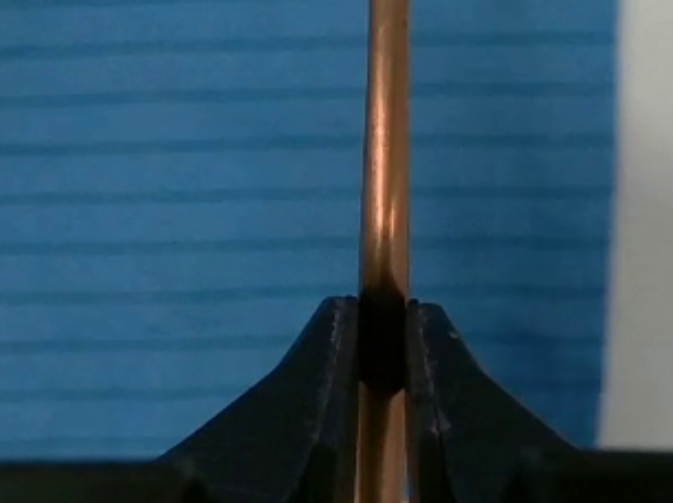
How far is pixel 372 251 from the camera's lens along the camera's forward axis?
0.464 ft

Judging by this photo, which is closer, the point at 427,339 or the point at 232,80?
the point at 427,339

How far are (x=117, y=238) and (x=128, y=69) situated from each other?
0.129 ft

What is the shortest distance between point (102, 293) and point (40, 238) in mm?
19

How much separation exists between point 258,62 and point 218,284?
52 mm

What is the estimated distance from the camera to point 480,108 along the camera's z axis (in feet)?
0.64

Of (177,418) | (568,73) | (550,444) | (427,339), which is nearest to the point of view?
(550,444)

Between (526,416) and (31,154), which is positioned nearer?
(526,416)

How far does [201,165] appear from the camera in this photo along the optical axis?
0.20 meters

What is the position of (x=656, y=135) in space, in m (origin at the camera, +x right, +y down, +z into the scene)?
(0.074, -0.027, 0.196)

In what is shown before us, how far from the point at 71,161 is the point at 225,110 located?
0.04 meters

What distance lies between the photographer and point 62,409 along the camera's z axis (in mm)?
213

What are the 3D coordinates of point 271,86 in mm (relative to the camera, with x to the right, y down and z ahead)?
(-15, -38, 198)

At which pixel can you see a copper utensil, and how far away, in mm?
(385, 71), 136 mm

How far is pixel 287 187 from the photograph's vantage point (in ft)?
0.66

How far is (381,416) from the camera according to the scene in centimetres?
14.4

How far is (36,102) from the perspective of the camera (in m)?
0.20

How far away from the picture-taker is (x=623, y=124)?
0.642 ft
